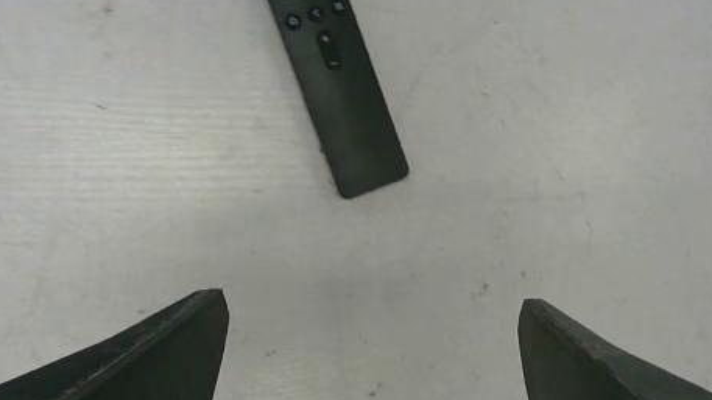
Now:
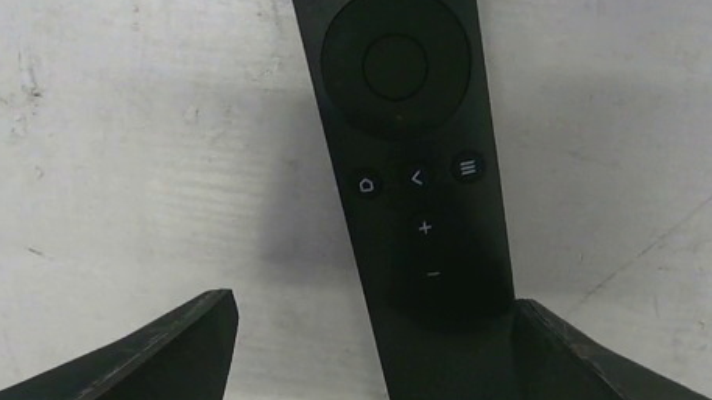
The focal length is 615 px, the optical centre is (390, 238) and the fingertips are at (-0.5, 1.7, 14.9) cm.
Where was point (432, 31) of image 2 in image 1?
out of view
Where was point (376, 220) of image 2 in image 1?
[301, 41]
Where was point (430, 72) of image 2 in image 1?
out of view
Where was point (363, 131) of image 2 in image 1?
out of view
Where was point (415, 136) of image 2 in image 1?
out of view
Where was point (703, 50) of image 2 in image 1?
out of view
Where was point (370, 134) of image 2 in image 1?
out of view
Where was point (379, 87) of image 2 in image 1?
out of view
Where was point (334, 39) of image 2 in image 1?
out of view
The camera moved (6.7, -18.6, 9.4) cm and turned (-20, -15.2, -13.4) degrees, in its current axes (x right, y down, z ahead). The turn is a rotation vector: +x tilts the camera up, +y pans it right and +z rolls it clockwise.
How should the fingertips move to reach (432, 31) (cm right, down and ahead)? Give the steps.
Same point in image 1: out of view, so can't triangulate
Estimated depth ≈ 13.0 cm
Right of the camera = (x - centre x) × depth / focal length = (432 - 390) × 13.0 / 615 = 0.9 cm
Down from the camera = (y - centre y) × depth / focal length = (31 - 238) × 13.0 / 615 = -4.4 cm
Offset = (right, down, depth) - fingertips = (0.9, -4.4, 13.0) - (-0.5, 1.7, 14.9) = (1.4, -6.1, -1.9) cm
Is that point where the fingertips would close? no
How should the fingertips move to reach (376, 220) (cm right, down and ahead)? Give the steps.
Same point in image 1: (301, 41)
Lens distortion: small
Corrected for the turn = (301, 41) rotated by (20, 15.2, 13.4) degrees = (552, -239)
Parallax in y = -239 - 220 = -459 px
Pixels from centre = -239 - 238 = -477 px
Depth = (focal length × move down - pixels from centre × move ahead) / parallax = (615 × (-18.6) - (-477) × 9.4) / (-459) = (-11439 - (-4483.8)) / (-459) = -6955.2 / (-459) = 15.2 cm
Right of the camera = (x - centre x) × depth / focal length = (376 - 390) × 15.2 / 615 = -0.3 cm
Down from the camera = (y - centre y) × depth / focal length = (220 - 238) × 15.2 / 615 = -0.4 cm
Offset = (right, down, depth) - fingertips = (-0.3, -0.4, 15.2) - (-0.5, 1.7, 14.9) = (0.2, -2.1, 0.3) cm
Is that point where the fingertips would close? no
